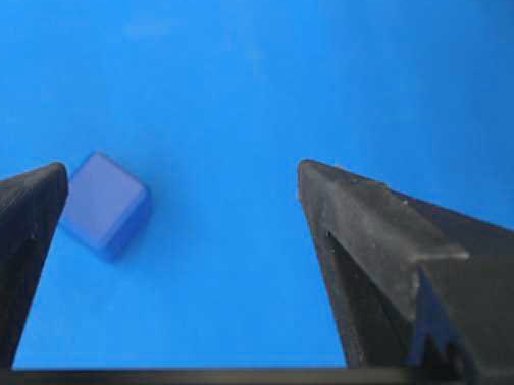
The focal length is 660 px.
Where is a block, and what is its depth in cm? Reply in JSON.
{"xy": [107, 209], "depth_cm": 33.7}
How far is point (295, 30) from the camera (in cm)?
41.6
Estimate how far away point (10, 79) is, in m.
0.400
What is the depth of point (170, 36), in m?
0.413
